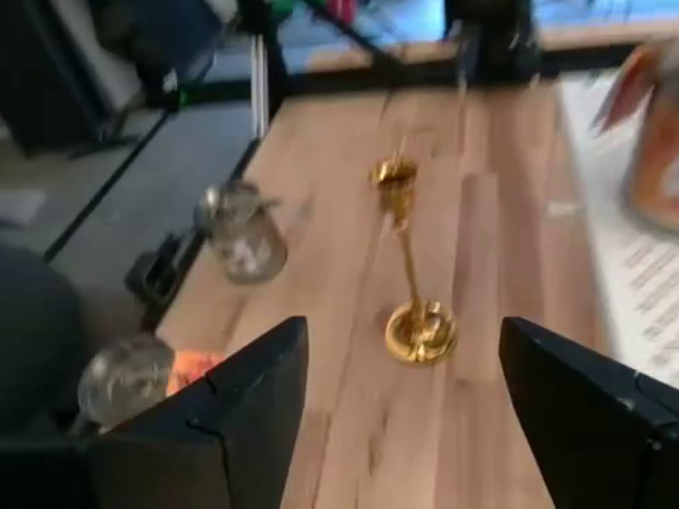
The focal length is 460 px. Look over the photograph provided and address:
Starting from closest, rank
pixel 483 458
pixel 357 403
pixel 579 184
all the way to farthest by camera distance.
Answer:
pixel 579 184 < pixel 483 458 < pixel 357 403

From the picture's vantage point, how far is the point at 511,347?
9.8cm

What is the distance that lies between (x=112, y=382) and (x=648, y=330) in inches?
14.58

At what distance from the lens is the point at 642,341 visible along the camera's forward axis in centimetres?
21.7

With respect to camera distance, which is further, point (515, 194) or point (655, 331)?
point (515, 194)

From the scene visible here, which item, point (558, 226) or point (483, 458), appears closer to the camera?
point (483, 458)

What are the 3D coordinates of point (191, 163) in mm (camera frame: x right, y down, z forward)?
(-748, -466, 2379)

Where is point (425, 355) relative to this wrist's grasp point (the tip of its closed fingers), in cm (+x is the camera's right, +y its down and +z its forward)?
(6.0, 7.3, 30.0)

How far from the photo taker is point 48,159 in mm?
2772

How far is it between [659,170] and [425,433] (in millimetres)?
255

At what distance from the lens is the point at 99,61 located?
2.701 metres

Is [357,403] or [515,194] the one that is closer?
[357,403]

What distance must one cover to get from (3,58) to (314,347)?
9.280 ft

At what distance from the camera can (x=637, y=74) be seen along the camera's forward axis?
0.239 m

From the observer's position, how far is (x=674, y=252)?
24.6 centimetres

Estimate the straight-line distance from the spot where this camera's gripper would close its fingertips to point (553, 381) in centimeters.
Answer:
3.6

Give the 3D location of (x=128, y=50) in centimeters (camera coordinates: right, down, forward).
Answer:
(-34.6, -33.6, 76.9)

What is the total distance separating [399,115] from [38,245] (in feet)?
6.933

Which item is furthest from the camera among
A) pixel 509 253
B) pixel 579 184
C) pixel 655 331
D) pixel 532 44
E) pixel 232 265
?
pixel 532 44

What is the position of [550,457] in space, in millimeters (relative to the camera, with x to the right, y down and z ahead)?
(39, 38, 82)

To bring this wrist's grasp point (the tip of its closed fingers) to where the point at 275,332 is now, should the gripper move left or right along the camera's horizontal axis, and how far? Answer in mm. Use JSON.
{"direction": "left", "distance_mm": 31}

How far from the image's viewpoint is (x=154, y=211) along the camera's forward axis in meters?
2.171

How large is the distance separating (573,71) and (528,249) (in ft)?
1.205

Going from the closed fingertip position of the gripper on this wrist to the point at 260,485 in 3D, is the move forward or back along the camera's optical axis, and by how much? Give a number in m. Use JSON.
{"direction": "back", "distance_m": 0.035}

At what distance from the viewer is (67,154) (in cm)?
276.0

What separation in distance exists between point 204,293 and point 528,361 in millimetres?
488

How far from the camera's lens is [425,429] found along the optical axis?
37.1 cm
